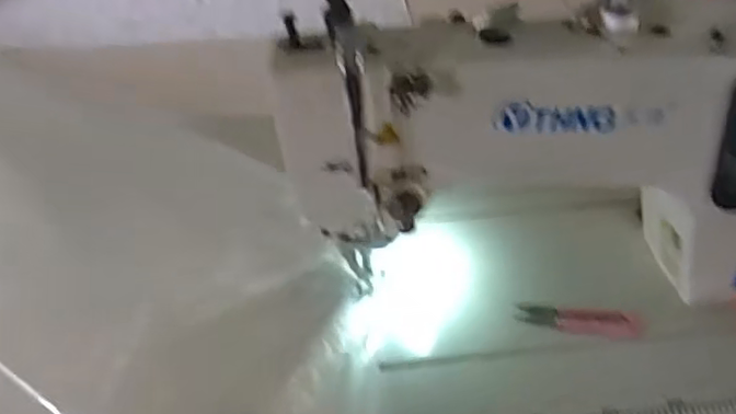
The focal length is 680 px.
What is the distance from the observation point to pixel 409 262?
2.185ft

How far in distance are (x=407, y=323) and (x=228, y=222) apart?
199mm

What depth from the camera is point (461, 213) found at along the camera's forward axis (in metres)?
0.66

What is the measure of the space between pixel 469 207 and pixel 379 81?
26.2 centimetres

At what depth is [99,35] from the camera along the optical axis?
2683 mm

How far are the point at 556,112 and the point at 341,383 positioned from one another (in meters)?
0.24

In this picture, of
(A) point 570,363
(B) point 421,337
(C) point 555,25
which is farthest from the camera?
(B) point 421,337

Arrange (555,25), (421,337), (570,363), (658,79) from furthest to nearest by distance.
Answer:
(421,337) > (570,363) > (555,25) > (658,79)

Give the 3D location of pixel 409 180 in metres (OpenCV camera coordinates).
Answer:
(0.030, -0.018, 0.474)

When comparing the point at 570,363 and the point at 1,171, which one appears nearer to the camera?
the point at 570,363

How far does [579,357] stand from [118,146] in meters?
0.47

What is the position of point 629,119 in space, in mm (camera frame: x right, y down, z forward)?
(178, -59, 443)

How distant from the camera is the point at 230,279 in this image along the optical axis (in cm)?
55.2

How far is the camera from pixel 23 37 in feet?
8.59

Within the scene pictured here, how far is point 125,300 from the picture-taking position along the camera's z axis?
0.52 metres

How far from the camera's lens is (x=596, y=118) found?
44.2 centimetres

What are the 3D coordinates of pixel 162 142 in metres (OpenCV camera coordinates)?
(-0.196, -0.061, 0.713)

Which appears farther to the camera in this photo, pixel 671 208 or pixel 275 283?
pixel 275 283

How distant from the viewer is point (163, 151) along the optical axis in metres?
0.71

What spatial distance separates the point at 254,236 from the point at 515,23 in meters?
0.26

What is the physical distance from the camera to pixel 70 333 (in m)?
0.48

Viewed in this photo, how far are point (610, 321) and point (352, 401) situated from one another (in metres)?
0.22
